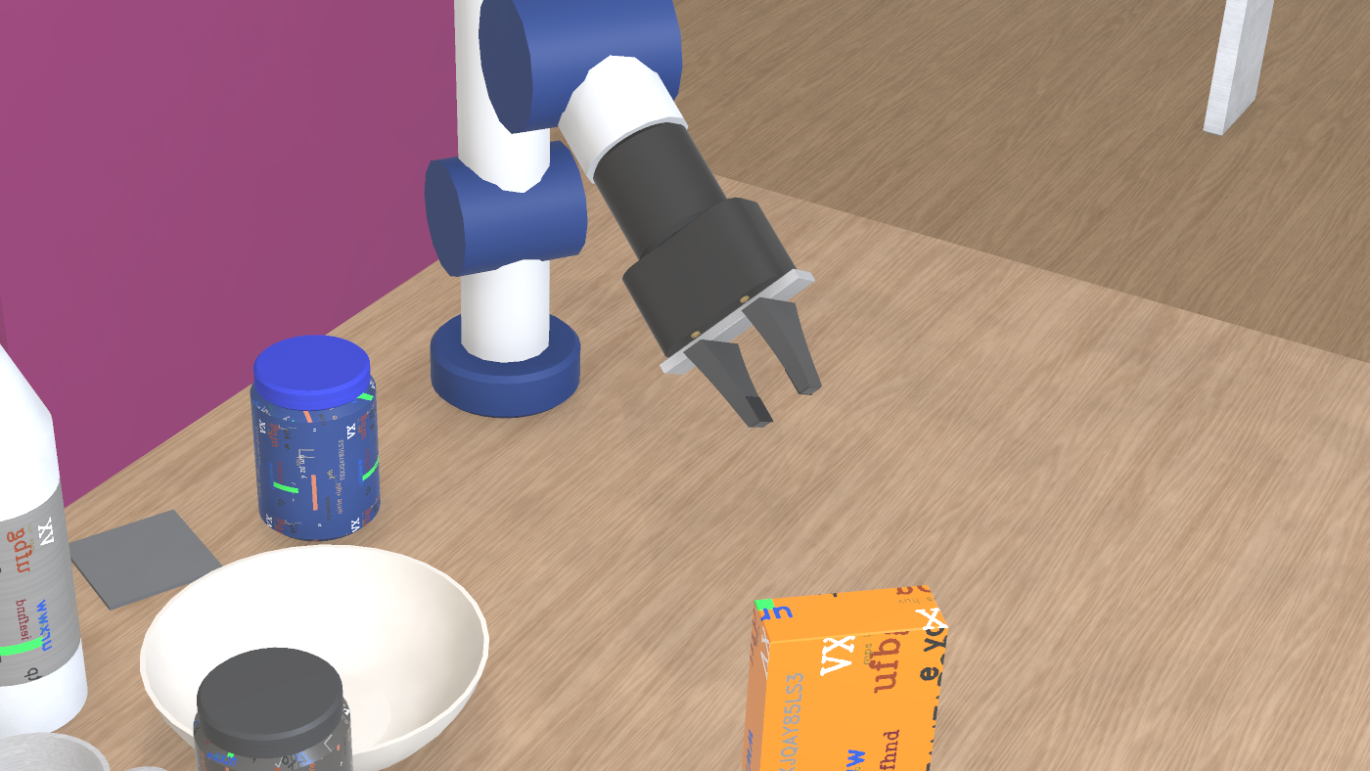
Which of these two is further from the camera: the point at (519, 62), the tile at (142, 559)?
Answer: Probably the tile at (142, 559).
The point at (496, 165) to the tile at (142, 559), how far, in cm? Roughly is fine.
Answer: The distance is about 35 cm.
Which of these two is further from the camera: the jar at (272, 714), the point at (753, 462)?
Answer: It's the point at (753, 462).
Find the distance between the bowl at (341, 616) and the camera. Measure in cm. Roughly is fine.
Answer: I'd estimate 130 cm.
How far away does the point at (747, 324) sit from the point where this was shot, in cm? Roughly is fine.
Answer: The depth is 117 cm.
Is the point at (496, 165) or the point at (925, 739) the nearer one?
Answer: The point at (925, 739), I think.
